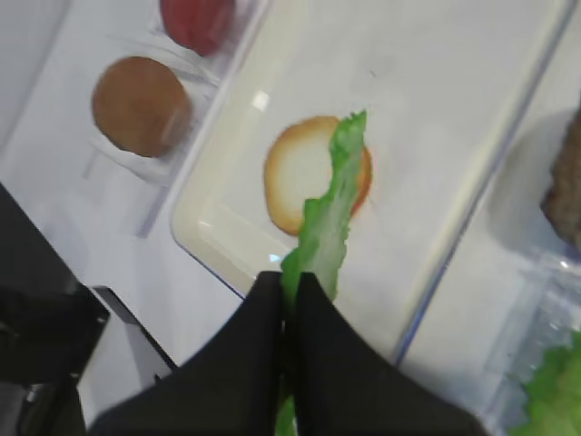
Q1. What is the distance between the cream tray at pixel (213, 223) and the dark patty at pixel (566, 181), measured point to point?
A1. Taking depth into account, the cream tray at pixel (213, 223) and the dark patty at pixel (566, 181) are 30.2 centimetres apart.

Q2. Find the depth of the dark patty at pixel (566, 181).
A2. From the look of it, the dark patty at pixel (566, 181) is 18.4 centimetres from the camera.

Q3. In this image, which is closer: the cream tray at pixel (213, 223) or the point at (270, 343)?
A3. Of the cream tray at pixel (213, 223) and the point at (270, 343), the shallower in depth is the point at (270, 343).

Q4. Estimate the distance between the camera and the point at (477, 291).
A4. The depth of the point at (477, 291) is 27.2 centimetres.

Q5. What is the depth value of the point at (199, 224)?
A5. The range from the camera to the point at (199, 224) is 43.0 centimetres.

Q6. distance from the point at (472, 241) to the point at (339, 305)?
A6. Between the point at (472, 241) and the point at (339, 305), the distance is 10.3 centimetres.

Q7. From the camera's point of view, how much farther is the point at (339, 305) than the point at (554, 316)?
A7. The extra depth of the point at (339, 305) over the point at (554, 316) is 7.7 centimetres.

